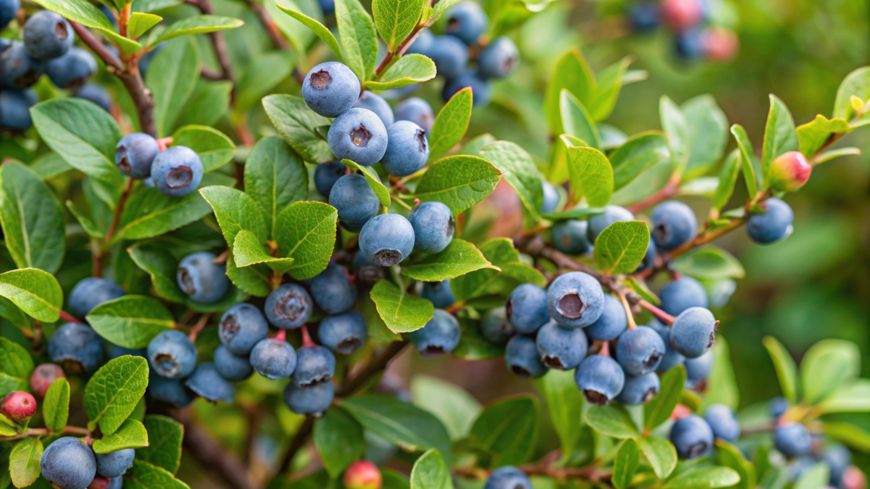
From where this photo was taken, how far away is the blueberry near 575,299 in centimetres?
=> I'd estimate 20 centimetres.
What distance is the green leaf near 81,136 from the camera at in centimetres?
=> Approximately 22 centimetres.
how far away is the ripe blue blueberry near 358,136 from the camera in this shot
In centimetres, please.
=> Depth: 19 centimetres.
